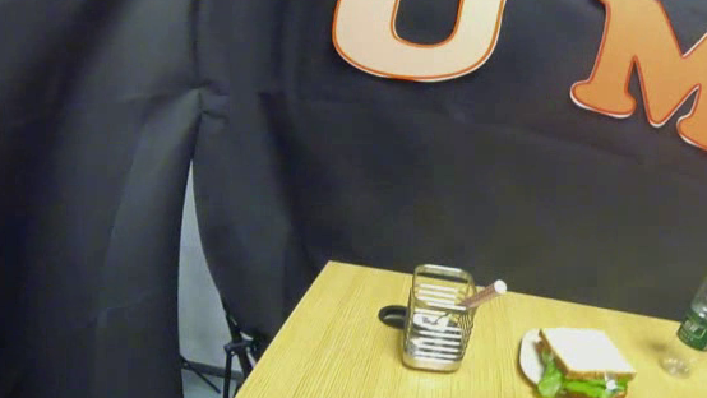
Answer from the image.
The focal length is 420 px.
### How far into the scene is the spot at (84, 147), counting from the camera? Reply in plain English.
The spot at (84, 147) sits about 21.0 in away.

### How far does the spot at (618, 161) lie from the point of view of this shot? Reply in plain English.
Around 24.7 in.

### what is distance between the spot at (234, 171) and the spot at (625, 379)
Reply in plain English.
The distance is about 29.2 in.

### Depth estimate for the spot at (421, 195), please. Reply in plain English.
30.0 in, roughly.

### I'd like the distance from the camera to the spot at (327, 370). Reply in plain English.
14.6 in.

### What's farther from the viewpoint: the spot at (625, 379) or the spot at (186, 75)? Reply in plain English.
The spot at (186, 75), by depth.

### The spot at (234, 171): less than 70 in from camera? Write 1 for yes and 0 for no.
1

